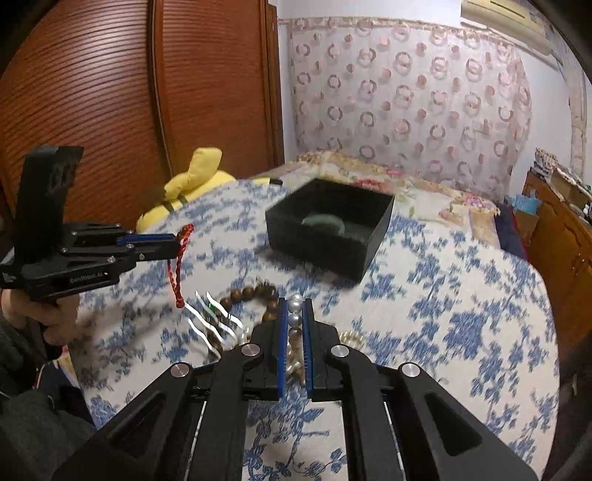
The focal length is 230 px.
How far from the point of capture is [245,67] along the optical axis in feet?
3.028

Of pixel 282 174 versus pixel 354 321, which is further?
pixel 282 174

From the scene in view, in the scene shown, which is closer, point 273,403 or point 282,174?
point 273,403

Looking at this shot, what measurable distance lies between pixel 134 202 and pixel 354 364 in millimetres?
981

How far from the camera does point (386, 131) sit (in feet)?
5.720

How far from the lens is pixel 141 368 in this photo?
16.7 cm

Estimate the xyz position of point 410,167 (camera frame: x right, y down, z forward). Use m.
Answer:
(1.061, -0.751, 1.809)

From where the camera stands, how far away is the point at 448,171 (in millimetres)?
1615

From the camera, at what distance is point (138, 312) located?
0.222 m

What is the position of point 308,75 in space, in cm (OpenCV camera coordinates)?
(13.4, -169.2, 174.0)

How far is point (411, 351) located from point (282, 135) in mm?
2394

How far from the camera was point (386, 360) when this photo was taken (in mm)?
172

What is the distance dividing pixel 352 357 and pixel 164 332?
213 mm

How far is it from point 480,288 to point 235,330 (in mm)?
296

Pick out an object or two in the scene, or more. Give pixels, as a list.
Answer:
- pearl strand (294,318)

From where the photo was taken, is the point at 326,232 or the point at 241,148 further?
the point at 241,148

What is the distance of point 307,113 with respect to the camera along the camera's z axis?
2.004m

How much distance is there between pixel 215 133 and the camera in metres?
0.957
